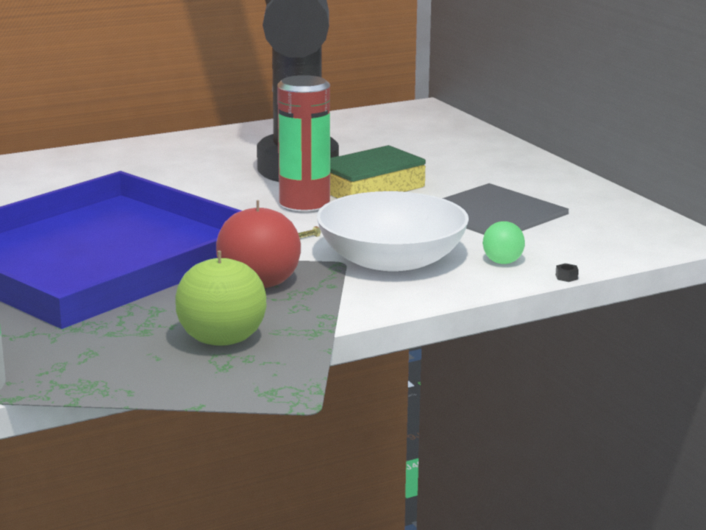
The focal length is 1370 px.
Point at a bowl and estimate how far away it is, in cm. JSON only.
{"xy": [392, 227], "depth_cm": 133.7}
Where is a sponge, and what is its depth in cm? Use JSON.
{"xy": [376, 171], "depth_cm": 144.0}
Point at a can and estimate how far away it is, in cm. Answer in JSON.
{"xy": [304, 143], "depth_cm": 137.9}
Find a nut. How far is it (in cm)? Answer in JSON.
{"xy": [567, 272], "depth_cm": 124.4}
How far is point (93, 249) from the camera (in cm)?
130.3
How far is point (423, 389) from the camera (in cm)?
200.3
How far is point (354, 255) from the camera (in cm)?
123.6
